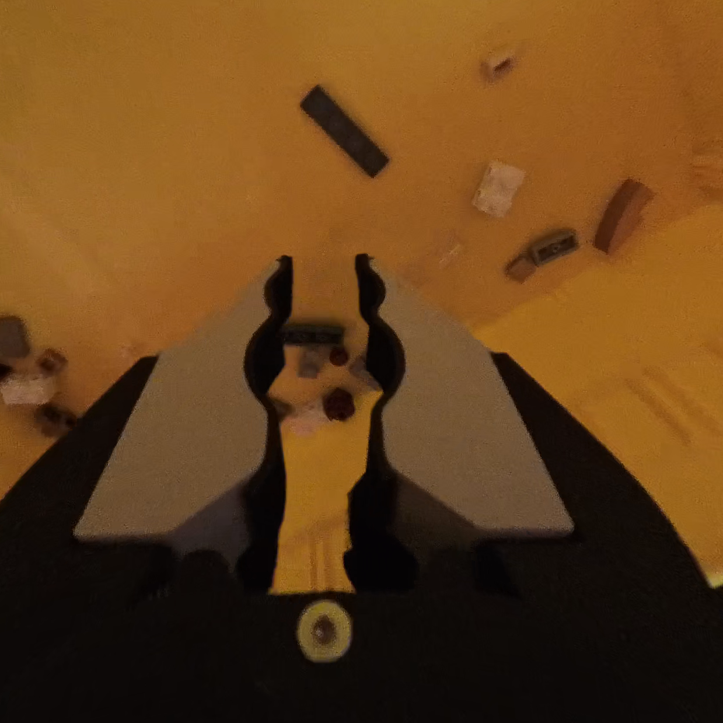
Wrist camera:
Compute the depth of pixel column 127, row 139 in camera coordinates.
Approx. 13.6 centimetres.
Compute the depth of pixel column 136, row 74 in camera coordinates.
Approx. 12.6 centimetres.
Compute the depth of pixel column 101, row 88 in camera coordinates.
Approx. 12.7 centimetres.
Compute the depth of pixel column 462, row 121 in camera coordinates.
Approx. 14.5 centimetres.
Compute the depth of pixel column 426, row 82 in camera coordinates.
Approx. 13.7 centimetres.
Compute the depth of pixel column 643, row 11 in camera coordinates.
Approx. 13.3 centimetres.
